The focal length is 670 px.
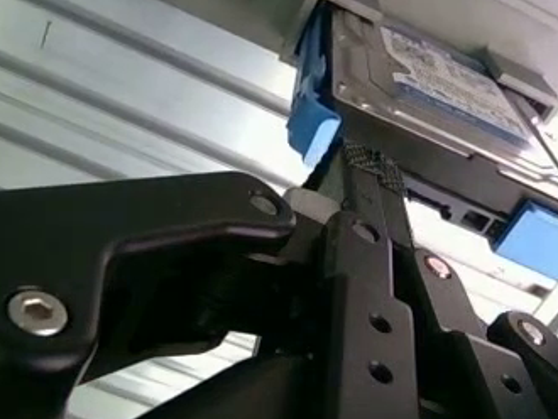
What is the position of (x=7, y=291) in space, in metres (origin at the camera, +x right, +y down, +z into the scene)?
(-0.029, 0.009, 0.073)

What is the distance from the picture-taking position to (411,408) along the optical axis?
0.260ft

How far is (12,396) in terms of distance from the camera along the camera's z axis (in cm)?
6.8

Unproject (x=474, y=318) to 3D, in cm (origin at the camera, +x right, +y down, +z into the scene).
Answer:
(3.4, 1.9, 11.4)

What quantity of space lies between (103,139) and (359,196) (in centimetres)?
26.1

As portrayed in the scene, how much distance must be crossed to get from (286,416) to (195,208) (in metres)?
0.04

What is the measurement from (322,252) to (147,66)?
0.864 ft

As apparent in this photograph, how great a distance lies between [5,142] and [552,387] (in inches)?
13.57

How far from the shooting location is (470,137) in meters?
0.21

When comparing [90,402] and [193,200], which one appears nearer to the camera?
[193,200]

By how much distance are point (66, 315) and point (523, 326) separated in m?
0.08

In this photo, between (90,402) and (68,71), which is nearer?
(68,71)

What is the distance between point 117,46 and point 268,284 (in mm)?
269

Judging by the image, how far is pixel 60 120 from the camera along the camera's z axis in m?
0.37

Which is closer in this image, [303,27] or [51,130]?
[303,27]

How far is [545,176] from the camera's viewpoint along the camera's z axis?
21.2 centimetres

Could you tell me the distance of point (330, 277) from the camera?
0.10m

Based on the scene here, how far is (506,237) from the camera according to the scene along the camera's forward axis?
0.675 ft

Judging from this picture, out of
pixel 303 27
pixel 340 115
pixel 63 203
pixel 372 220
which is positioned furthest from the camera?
pixel 303 27

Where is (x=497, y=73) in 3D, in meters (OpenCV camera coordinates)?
(0.099, -0.062, 0.301)

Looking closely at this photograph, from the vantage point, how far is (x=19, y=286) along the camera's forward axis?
0.244 ft

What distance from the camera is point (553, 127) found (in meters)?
0.35

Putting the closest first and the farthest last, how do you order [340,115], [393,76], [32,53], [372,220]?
1. [372,220]
2. [340,115]
3. [393,76]
4. [32,53]
